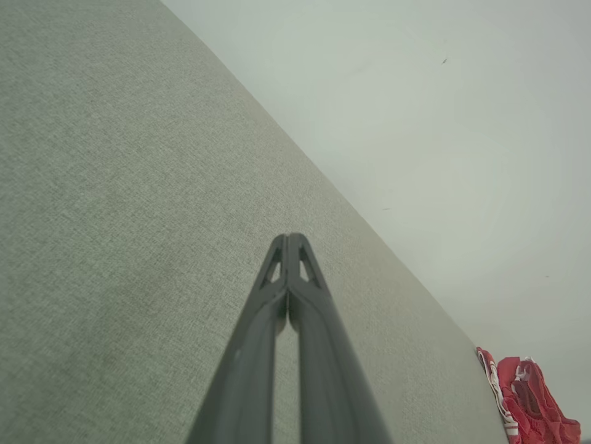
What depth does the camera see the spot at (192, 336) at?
6.8 inches
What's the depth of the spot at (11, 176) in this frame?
5.6 inches
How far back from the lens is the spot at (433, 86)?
22.3 inches
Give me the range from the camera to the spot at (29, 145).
6.1 inches
